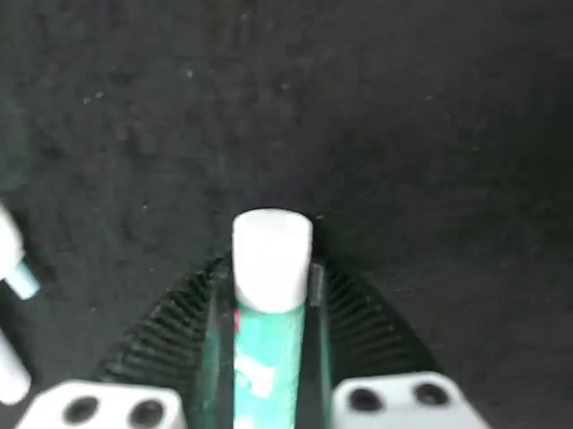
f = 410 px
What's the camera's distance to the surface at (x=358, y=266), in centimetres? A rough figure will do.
12 centimetres
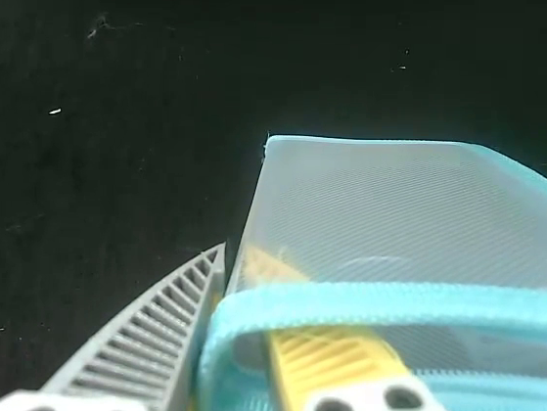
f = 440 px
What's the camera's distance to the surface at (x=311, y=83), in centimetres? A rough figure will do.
27 centimetres
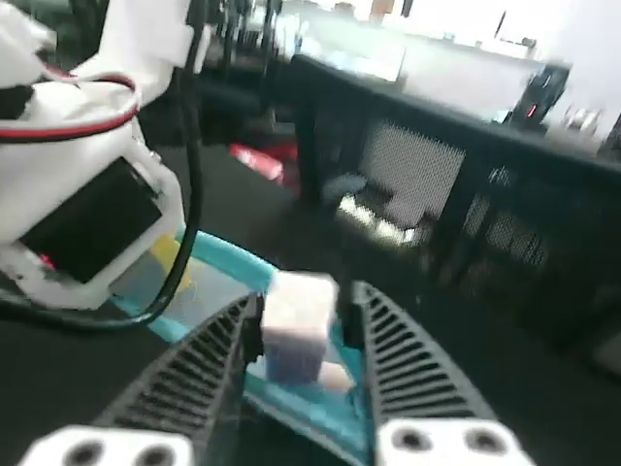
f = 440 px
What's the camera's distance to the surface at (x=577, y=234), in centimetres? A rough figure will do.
43 centimetres
